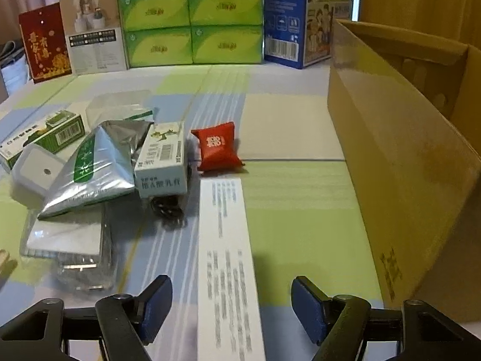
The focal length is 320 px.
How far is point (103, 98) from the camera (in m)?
0.40
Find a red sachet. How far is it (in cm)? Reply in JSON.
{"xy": [218, 155], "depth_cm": 30.9}
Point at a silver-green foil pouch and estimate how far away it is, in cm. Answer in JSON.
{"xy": [99, 171], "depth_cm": 24.6}
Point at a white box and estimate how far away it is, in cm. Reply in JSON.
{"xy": [161, 163], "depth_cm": 24.6}
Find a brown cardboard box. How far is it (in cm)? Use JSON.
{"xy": [463, 184], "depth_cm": 10.9}
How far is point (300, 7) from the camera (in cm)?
46.8
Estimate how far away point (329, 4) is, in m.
0.51
